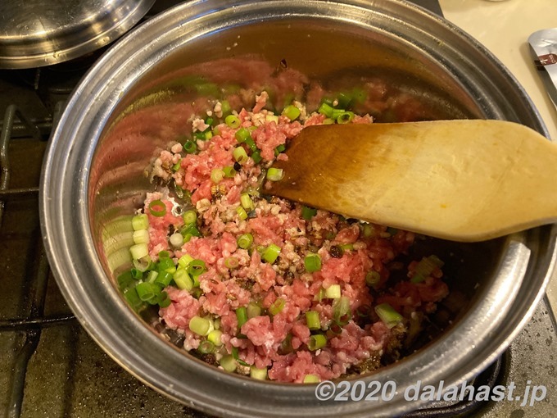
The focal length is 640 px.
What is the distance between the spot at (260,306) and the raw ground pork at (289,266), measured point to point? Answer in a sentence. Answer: The vector from the spot at (260,306) to the raw ground pork at (289,266) has a length of 2.4cm.
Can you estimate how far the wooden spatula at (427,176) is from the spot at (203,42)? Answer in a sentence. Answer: The 3D distance between the spot at (203,42) and the wooden spatula at (427,176) comes to 11.8cm.
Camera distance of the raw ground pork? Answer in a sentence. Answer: Looking through the camera, the raw ground pork is about 30.1cm away.
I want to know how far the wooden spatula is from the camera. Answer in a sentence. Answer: The z-distance from the camera to the wooden spatula is 26.5cm.
